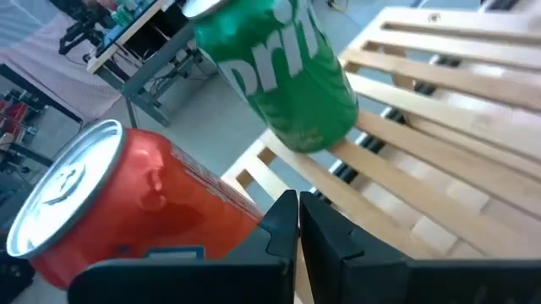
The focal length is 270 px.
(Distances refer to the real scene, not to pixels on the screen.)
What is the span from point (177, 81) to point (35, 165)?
1.92m

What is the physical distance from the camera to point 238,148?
193.8cm

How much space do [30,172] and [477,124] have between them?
4.22 meters

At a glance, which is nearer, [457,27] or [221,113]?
[457,27]

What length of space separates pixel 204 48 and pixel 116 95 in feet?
15.03

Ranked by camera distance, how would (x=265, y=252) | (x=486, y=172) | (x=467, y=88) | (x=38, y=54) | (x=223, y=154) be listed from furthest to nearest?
1. (x=38, y=54)
2. (x=223, y=154)
3. (x=467, y=88)
4. (x=486, y=172)
5. (x=265, y=252)

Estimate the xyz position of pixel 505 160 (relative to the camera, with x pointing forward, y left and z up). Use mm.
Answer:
(139, -119, -3)

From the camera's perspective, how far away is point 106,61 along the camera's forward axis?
7.666 ft

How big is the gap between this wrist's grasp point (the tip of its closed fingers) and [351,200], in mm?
74

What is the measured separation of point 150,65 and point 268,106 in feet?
8.54

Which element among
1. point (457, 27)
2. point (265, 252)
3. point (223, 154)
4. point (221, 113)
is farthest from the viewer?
point (221, 113)

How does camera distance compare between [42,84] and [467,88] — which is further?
[42,84]

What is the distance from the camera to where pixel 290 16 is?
0.13 meters

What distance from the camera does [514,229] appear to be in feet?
0.41

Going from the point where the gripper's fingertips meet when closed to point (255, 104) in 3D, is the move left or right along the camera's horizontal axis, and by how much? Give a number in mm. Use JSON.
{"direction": "left", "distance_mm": 21}

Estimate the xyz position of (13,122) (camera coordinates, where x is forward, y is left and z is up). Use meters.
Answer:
(3.815, 3.657, 0.458)

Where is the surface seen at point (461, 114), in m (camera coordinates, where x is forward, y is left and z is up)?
(0.163, -0.114, 0.024)

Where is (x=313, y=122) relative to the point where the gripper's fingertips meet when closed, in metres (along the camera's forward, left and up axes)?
(0.065, -0.016, 0.039)

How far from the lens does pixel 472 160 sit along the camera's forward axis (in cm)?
14.6

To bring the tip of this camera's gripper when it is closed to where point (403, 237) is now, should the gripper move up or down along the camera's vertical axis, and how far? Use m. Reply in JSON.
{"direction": "down", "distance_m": 0.025}

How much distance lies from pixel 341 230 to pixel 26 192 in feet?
10.52

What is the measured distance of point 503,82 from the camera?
16.0 centimetres

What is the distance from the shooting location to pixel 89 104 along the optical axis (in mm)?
3943

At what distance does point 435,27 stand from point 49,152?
520.3 centimetres

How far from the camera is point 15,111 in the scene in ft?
13.08

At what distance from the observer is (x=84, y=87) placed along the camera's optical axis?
3798 mm

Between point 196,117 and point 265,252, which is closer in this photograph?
point 265,252
